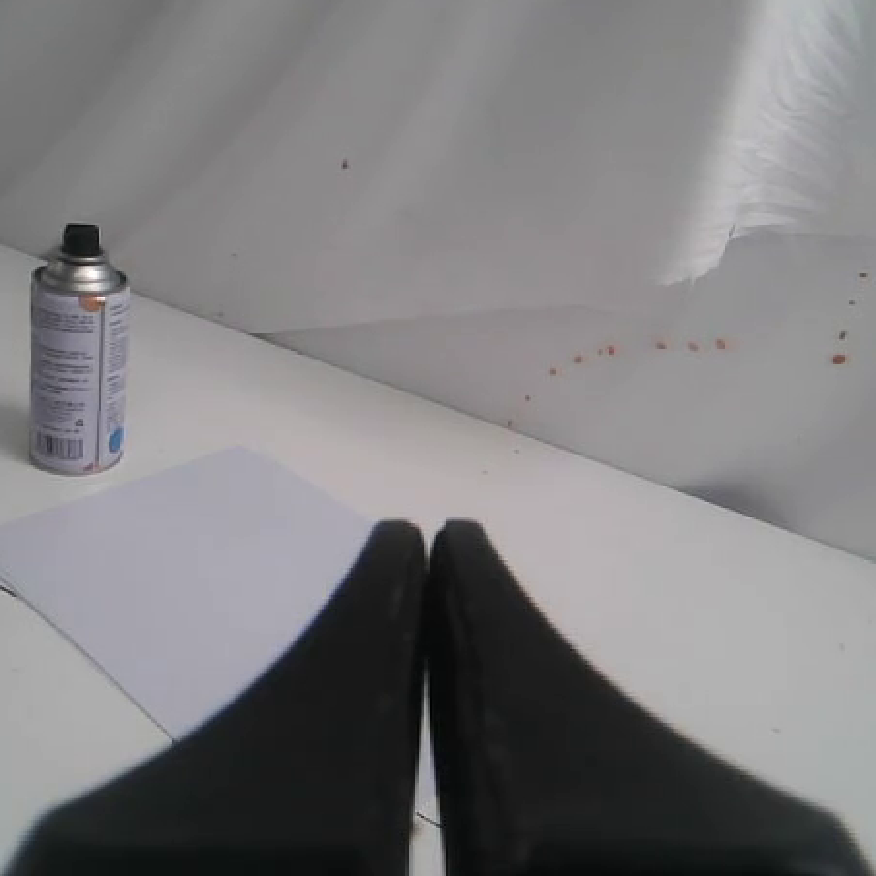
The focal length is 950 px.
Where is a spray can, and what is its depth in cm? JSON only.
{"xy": [80, 295], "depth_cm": 57.8}
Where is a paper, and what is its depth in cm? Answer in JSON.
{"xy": [185, 576], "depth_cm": 55.0}
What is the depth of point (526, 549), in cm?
63.5
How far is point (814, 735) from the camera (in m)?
0.513
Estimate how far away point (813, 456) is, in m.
0.695
